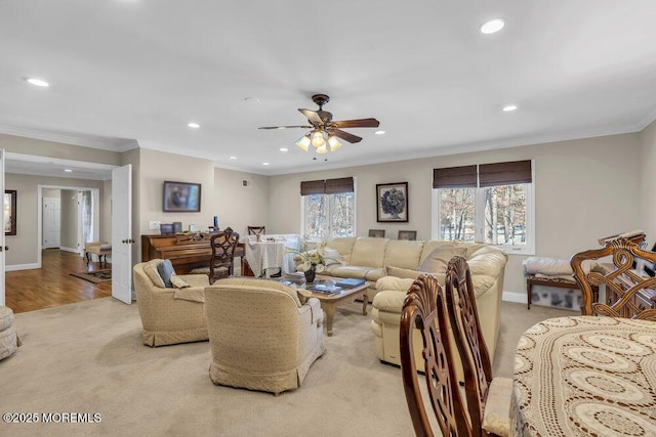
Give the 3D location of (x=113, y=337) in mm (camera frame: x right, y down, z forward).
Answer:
(-2328, 1289, 3432)

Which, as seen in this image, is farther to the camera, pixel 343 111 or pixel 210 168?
pixel 210 168

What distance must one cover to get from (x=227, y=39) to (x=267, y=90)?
0.83 metres

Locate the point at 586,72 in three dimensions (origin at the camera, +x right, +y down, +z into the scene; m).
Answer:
(2.11, -1.19, 2.58)

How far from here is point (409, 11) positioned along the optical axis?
1.85 meters

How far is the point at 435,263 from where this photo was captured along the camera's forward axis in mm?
3352

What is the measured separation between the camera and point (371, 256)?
554cm

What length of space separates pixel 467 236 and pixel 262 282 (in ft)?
13.7

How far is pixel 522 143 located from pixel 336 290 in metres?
3.63

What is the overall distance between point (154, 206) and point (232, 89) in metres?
3.07

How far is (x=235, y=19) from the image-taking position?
1.92 meters

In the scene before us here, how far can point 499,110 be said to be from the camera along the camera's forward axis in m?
3.52

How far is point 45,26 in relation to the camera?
78.5 inches

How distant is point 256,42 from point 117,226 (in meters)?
4.17

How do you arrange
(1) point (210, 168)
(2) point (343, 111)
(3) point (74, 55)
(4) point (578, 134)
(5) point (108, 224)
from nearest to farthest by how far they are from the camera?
(3) point (74, 55)
(2) point (343, 111)
(4) point (578, 134)
(1) point (210, 168)
(5) point (108, 224)

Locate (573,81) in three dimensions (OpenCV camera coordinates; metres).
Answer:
(2.13, -1.19, 2.75)

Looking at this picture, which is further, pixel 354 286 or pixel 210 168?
pixel 210 168

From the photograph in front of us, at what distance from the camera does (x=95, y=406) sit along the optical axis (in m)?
2.19

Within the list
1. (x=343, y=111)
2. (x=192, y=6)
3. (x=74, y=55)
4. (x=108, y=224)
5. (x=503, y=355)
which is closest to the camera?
(x=192, y=6)

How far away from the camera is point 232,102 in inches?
129

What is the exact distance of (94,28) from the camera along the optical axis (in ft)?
6.63

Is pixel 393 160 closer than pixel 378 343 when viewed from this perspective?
No

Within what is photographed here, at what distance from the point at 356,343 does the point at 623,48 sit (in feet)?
10.6
